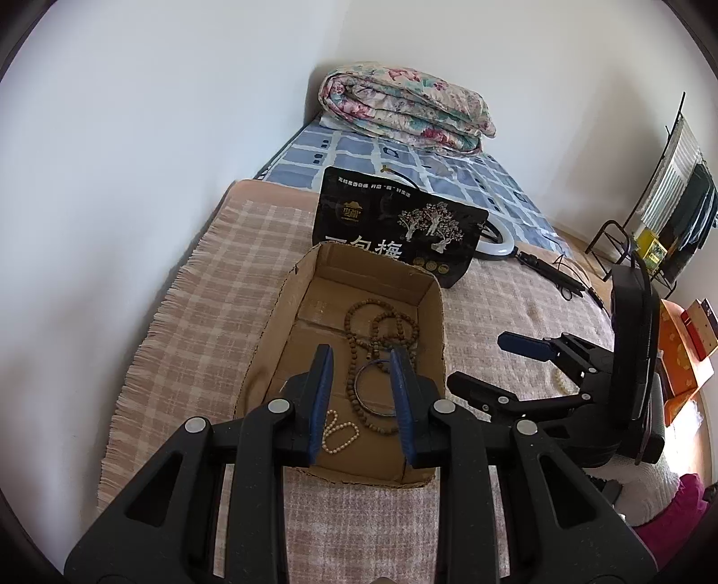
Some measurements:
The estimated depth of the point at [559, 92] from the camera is 1064 mm.
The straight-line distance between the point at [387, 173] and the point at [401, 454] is 708 mm.
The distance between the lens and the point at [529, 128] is 1294 mm.
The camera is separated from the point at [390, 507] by 205 mm.
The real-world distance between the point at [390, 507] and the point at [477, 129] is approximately 1233 mm.
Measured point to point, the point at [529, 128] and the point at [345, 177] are 1668 mm apart.
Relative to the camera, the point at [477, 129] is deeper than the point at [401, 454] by 711 mm.
